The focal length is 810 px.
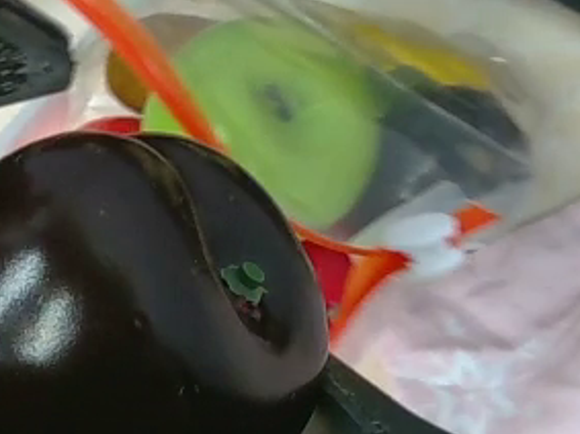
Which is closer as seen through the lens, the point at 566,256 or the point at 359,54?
the point at 359,54

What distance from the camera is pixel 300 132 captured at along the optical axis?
25.7 centimetres

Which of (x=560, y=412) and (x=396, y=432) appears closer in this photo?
(x=396, y=432)

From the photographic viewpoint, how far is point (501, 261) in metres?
0.375

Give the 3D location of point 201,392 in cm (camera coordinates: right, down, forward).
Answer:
(-1.2, 2.4, 10.8)

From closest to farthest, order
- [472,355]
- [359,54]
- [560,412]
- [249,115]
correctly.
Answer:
1. [249,115]
2. [359,54]
3. [560,412]
4. [472,355]

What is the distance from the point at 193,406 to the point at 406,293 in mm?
282

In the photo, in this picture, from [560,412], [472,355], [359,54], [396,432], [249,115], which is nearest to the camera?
[396,432]

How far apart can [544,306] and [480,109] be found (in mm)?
101

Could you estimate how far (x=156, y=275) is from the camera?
4.20 inches

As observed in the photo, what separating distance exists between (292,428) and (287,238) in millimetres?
29

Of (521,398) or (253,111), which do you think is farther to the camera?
(521,398)

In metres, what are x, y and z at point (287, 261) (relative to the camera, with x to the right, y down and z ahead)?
(-0.001, 0.007, 0.126)

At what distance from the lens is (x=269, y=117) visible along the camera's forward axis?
252 mm

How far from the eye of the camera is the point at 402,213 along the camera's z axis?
0.289 meters

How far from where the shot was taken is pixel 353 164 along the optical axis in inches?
10.58

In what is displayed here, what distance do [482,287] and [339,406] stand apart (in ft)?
0.883

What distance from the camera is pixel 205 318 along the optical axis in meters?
0.109

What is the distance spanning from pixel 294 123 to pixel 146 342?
0.159 metres

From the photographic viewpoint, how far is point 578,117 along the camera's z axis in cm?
38.0

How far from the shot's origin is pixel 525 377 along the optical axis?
35.8cm

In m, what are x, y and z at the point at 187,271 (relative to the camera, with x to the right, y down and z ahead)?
(-0.014, 0.007, 0.109)

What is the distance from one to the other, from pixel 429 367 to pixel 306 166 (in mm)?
150
